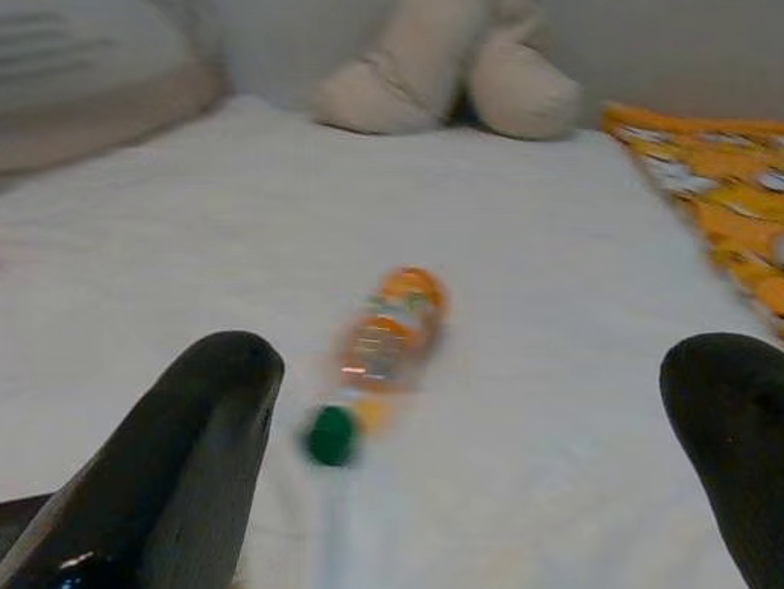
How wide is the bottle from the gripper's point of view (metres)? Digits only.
0.051
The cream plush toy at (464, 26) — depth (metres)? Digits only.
1.043
